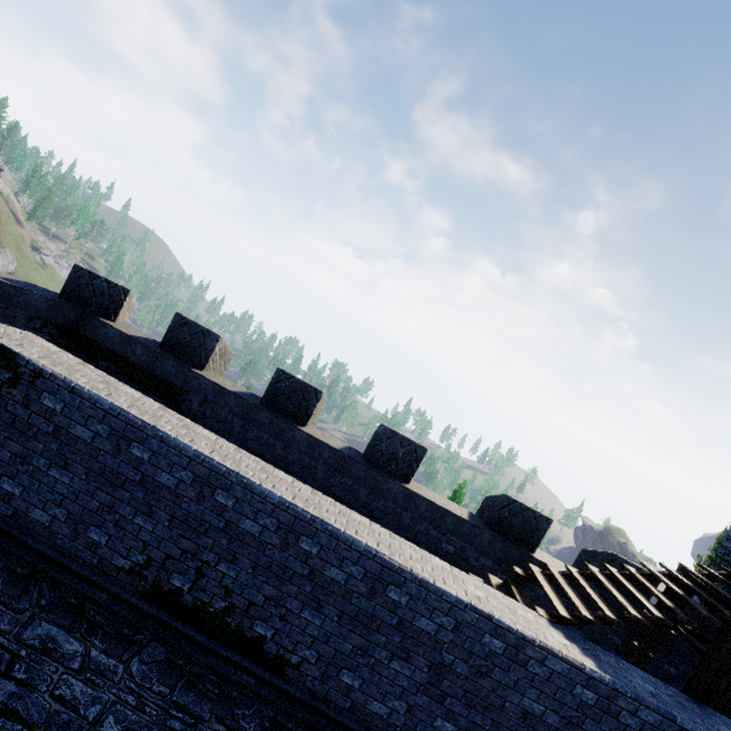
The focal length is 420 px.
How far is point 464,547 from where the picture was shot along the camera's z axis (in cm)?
1004

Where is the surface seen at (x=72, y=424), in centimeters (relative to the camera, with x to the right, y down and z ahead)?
(-452, 93, 655)

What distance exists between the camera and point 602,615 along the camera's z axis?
6915mm

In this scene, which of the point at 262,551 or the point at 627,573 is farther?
the point at 627,573

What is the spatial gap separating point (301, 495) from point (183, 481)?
1.82m

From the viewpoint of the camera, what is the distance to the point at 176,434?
658cm

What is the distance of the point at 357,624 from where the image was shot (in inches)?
245

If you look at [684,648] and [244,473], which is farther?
[684,648]

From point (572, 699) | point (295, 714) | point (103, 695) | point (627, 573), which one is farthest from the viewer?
point (627, 573)

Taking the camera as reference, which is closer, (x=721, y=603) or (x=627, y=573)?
(x=721, y=603)

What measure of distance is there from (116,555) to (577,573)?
334 inches

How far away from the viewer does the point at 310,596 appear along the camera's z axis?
20.6 feet

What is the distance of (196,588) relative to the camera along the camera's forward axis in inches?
253

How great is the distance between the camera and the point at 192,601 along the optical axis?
6425mm

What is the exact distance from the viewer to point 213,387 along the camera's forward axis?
1049cm

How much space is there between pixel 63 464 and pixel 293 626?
436 cm

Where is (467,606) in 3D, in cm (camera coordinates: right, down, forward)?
(152, 361, 607)

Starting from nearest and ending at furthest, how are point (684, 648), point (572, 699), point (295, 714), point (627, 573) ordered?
point (572, 699) < point (295, 714) < point (627, 573) < point (684, 648)

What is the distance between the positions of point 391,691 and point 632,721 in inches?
141

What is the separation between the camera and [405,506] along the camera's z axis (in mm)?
10127

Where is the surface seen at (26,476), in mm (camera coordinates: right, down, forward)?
(-5283, 1757, 6621)

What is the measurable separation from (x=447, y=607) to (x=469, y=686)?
4.09 ft

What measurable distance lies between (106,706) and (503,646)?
676cm
